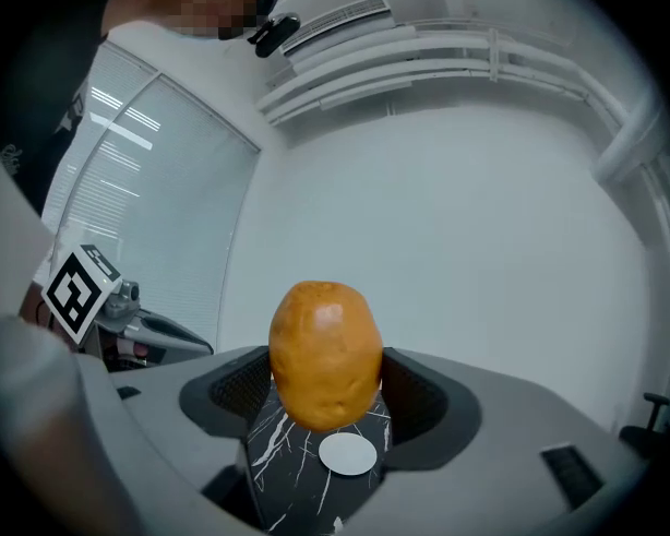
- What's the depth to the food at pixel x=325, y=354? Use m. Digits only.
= 0.067
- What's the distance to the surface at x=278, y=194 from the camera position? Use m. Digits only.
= 1.413
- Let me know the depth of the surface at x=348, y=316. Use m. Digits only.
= 0.078
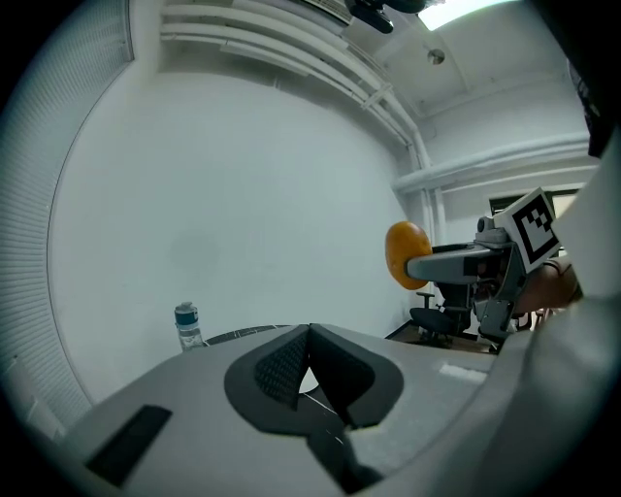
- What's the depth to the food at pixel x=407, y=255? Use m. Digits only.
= 0.152
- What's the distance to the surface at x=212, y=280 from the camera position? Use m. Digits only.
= 0.695
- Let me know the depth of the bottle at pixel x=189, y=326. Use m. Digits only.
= 0.330
